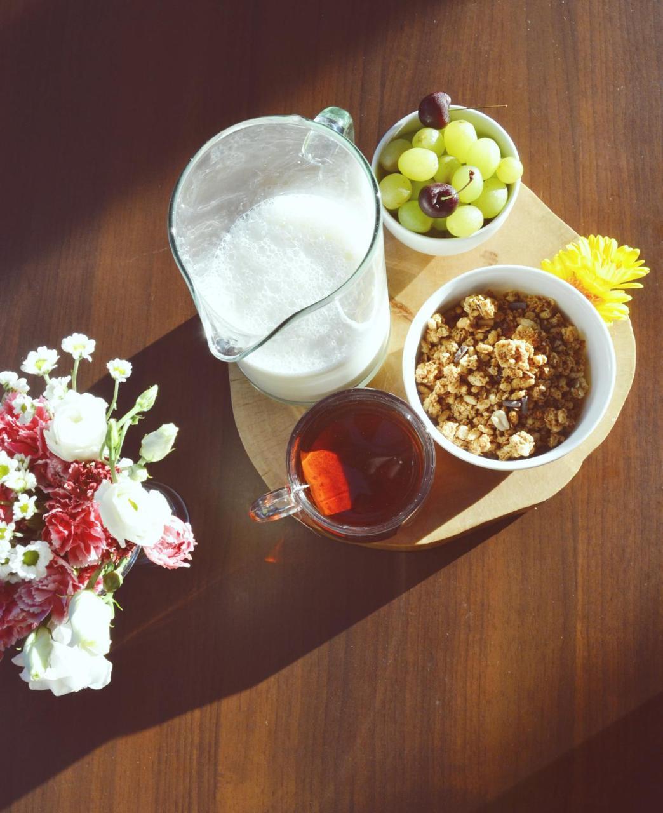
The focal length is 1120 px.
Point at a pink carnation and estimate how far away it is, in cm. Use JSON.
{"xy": [75, 531], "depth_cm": 66.0}
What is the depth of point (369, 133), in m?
0.853
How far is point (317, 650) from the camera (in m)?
0.821
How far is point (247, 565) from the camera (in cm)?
82.8
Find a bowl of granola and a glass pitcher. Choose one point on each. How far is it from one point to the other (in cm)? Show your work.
Bowl of granola: pixel (508, 368), depth ≈ 75.2 cm
Glass pitcher: pixel (300, 239), depth ≈ 73.0 cm
Gap in the image plane ≈ 16.3 cm
Depth gap = 75.2 − 73.0 = 2.2 cm
Distance = √(gap in the image plane² + depth gap²) = √(16.3² + 2.2²) = 16.4 cm
